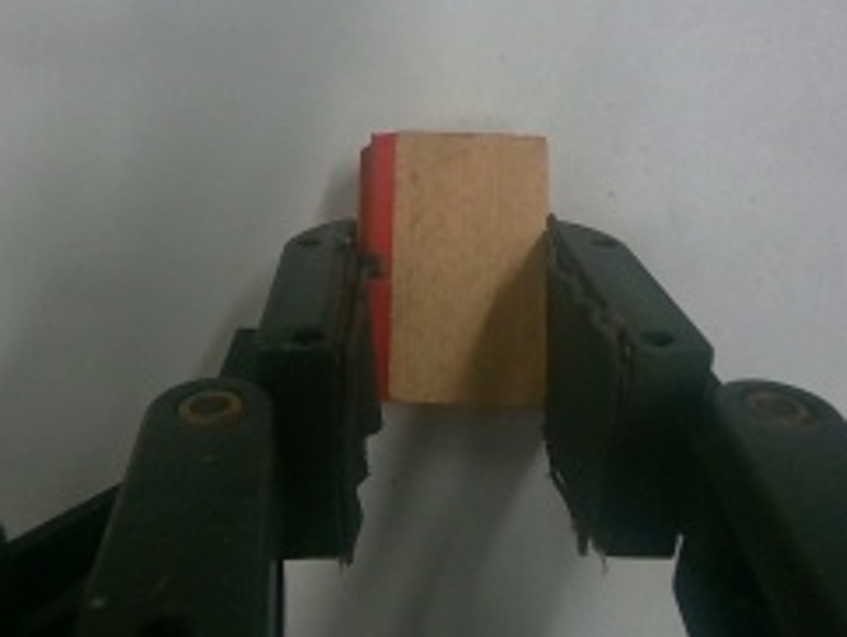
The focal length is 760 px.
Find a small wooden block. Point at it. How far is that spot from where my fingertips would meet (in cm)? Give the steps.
Where the fingertips would meet: pixel (442, 313), depth ≈ 11.4 cm
Small wooden block: pixel (453, 183), depth ≈ 8.7 cm
Forward = object depth − fingertip depth = 8.7 − 11.4 = -2.7 cm
Right of the fingertips ≈ -0.1 cm
Down from the fingertips ≈ -1.7 cm
Total distance = √(forward² + right² + down²) = √((-2.7)² + (-0.1)² + (-1.7)²) = 3.2 cm
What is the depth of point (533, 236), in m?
0.087
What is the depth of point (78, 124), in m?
0.118
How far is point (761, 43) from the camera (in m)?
0.116
